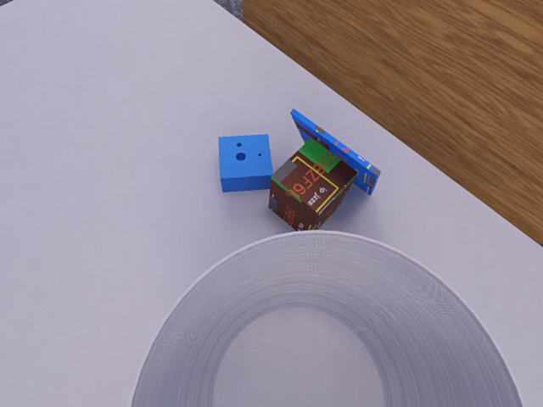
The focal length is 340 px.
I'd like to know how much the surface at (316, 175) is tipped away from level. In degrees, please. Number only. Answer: 0
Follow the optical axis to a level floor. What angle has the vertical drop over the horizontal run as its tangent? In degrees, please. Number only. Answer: 65
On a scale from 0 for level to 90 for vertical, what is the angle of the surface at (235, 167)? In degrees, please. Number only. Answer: 0
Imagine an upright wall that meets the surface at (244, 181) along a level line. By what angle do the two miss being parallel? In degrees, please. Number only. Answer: 1
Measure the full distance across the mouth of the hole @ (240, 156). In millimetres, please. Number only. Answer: 13
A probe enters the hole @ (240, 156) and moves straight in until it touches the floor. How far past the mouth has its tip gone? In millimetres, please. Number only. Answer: 15
